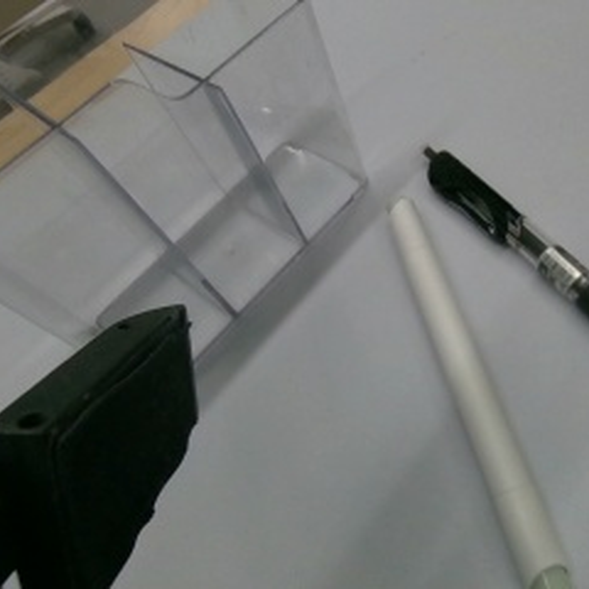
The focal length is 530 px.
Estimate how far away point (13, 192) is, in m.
0.13
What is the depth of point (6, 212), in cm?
13.4
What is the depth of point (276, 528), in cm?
16.7
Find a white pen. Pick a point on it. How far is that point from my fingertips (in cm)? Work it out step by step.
Where the fingertips would meet: at (424, 325), depth ≈ 11.2 cm
White pen: at (469, 396), depth ≈ 16.8 cm
Forward = object depth - fingertip depth = 16.8 - 11.2 = 5.6 cm
Right of the fingertips ≈ 2.0 cm
Down from the fingertips ≈ 2.6 cm
Total distance = sqrt(forward^2 + right^2 + down^2) = sqrt(5.6^2 + 2.0^2 + 2.6^2) = 6.5 cm
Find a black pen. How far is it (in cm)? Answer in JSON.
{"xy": [543, 258], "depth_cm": 18.5}
